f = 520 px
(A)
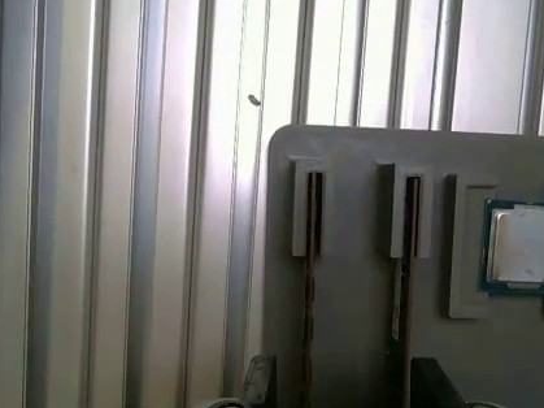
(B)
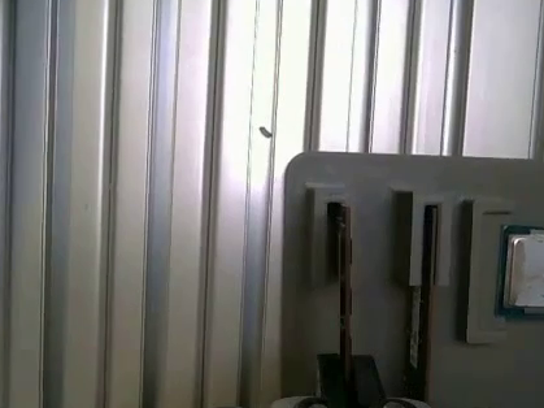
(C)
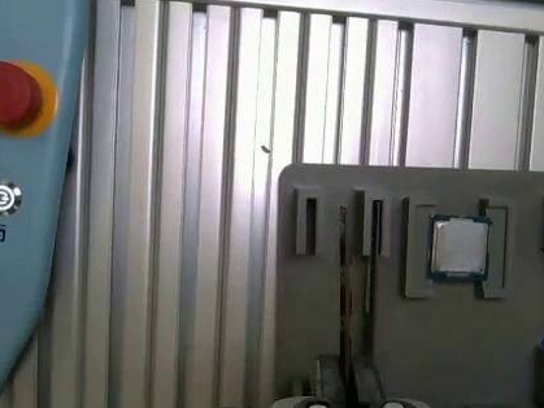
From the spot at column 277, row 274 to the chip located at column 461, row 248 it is eleven centimetres.
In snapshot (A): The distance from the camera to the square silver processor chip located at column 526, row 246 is twenty centimetres.
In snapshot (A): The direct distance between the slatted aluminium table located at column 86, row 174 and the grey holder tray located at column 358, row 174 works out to eleven centimetres.
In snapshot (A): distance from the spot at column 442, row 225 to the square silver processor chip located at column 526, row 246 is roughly three centimetres
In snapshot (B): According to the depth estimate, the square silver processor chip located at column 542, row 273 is twenty centimetres from the camera.
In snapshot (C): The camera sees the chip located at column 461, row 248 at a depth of twenty-nine centimetres.
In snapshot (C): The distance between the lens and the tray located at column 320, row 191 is twenty-seven centimetres.
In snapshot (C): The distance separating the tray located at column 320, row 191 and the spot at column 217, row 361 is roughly twelve centimetres.
